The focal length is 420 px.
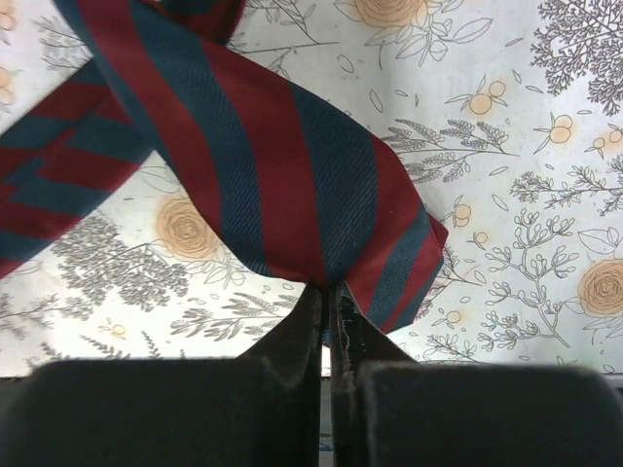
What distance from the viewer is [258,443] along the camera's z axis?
0.109 feet

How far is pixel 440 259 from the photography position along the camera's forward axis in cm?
22.4

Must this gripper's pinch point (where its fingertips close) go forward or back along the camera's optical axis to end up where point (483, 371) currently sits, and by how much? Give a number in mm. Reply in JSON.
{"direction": "back", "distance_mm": 117}

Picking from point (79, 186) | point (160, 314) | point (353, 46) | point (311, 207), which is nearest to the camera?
point (311, 207)

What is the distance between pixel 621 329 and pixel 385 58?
0.737 ft

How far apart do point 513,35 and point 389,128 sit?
0.08 m

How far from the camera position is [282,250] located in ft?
0.49

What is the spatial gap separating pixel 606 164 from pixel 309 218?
186 millimetres

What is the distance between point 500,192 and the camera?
23.5cm

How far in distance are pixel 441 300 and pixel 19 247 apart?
25.8cm

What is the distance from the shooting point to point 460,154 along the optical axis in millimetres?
230

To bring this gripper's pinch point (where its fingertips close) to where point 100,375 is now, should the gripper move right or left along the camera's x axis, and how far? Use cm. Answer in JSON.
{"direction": "left", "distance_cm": 2.3}

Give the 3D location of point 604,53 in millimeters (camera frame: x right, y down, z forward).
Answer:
(150, -93, 208)

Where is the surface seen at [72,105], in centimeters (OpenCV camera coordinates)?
(-13.0, -7.0, 23.4)

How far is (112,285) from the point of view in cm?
27.3

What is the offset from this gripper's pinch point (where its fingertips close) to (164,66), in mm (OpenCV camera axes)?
(-65, -86, 20)

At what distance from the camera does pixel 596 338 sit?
261 millimetres

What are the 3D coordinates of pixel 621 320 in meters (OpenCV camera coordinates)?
(0.197, 0.055, 0.256)

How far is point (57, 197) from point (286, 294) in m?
0.14

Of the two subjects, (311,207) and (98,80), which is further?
(98,80)

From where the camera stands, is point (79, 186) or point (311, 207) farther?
point (79, 186)

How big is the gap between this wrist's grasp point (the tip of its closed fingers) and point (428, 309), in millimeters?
135

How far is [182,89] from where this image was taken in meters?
0.17

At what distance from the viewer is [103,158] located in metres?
0.24

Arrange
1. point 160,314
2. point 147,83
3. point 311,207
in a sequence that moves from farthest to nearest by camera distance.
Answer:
point 160,314
point 147,83
point 311,207

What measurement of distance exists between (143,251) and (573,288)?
267 mm

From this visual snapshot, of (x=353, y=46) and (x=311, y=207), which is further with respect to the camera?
(x=353, y=46)
